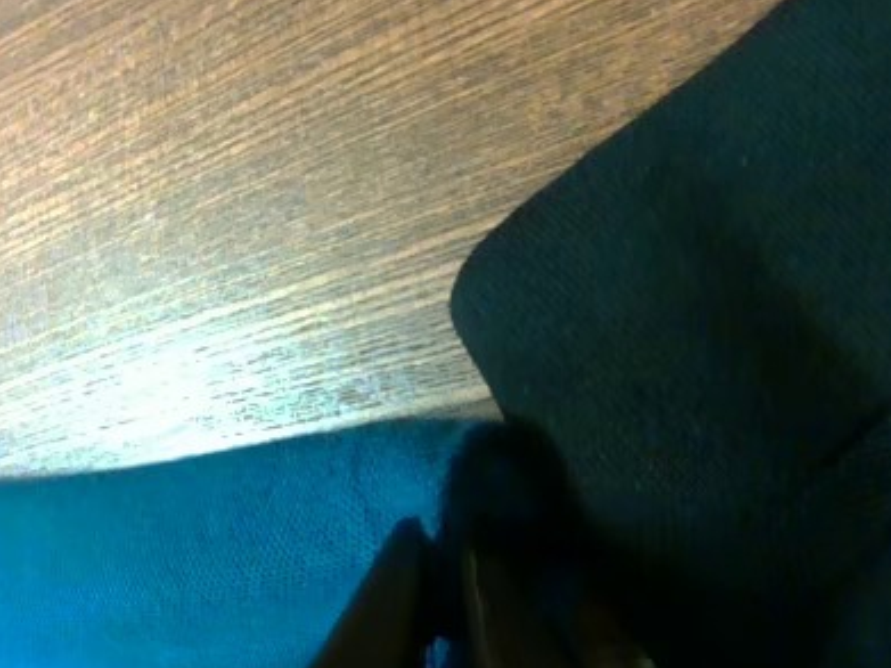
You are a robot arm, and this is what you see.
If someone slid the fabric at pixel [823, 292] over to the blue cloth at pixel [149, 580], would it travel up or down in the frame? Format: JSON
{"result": "down"}

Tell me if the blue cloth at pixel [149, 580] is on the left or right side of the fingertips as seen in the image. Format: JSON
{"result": "left"}

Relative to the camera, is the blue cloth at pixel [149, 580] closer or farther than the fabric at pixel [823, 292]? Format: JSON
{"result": "farther"}

